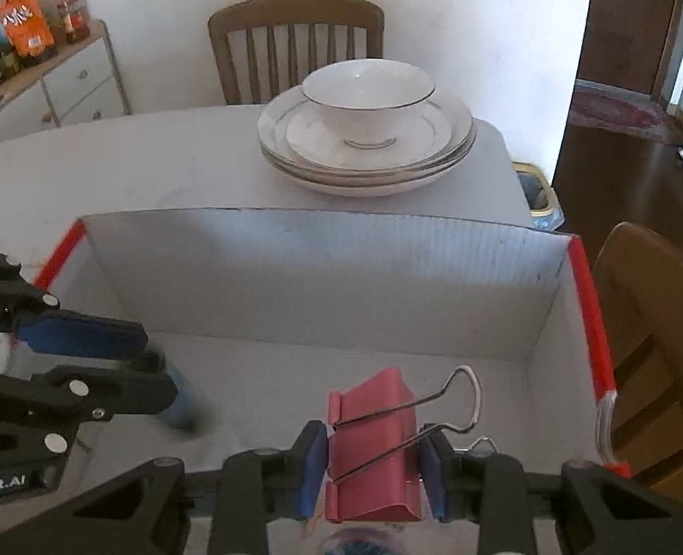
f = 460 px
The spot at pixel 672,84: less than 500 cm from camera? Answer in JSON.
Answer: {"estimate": true}
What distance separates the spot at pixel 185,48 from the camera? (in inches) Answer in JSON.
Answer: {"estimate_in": 44.9}
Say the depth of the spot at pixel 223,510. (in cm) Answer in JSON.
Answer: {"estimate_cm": 7.0}
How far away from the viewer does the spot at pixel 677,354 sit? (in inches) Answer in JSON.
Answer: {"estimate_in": 11.4}
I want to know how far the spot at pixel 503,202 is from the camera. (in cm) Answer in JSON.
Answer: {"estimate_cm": 39.7}
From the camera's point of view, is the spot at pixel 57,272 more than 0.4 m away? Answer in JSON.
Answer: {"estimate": false}
